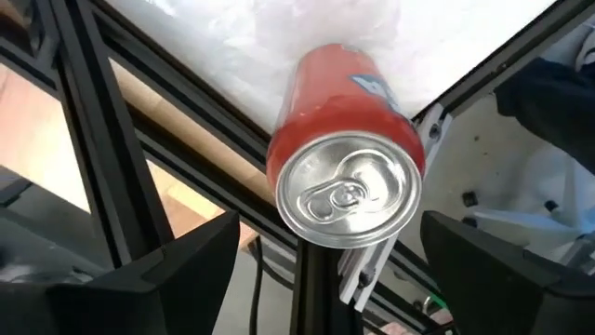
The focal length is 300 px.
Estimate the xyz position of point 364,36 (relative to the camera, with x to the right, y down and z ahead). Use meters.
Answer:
(0.044, -0.090, 0.202)

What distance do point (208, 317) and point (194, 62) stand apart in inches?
7.35

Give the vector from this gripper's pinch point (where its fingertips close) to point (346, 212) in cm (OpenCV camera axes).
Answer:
(0.9, -0.2, 1.5)

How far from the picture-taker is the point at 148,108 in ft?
0.738

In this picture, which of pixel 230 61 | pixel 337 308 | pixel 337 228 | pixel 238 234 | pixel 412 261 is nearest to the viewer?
pixel 238 234

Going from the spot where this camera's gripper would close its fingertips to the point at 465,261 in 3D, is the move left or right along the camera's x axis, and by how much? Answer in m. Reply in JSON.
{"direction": "right", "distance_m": 0.034}

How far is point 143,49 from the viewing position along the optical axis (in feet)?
0.660

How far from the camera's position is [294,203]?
0.125 m

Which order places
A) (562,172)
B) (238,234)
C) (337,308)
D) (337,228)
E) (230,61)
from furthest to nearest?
1. (562,172)
2. (230,61)
3. (337,308)
4. (337,228)
5. (238,234)

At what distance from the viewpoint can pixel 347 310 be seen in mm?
196

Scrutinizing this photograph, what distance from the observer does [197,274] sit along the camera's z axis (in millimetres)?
75

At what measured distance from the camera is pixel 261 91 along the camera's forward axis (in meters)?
0.228

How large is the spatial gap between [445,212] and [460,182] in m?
0.178

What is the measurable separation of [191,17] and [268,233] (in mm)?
191

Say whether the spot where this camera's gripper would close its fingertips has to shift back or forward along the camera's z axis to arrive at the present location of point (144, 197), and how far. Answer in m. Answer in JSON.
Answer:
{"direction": "forward", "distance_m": 0.024}

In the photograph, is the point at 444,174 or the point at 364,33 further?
the point at 444,174

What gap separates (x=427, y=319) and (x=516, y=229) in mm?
1324

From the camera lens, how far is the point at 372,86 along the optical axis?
134mm

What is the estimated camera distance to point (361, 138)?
107 millimetres

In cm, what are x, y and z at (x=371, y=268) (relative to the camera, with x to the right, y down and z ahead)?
(4.9, 6.7, 20.8)

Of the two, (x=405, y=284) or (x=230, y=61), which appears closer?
(x=230, y=61)

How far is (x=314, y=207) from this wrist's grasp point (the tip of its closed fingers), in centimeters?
1.7

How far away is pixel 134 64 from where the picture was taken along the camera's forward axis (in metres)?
0.203

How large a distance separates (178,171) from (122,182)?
4.64 inches

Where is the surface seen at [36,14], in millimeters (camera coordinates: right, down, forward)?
(-151, -89, 171)

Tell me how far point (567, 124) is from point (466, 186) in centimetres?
61.0
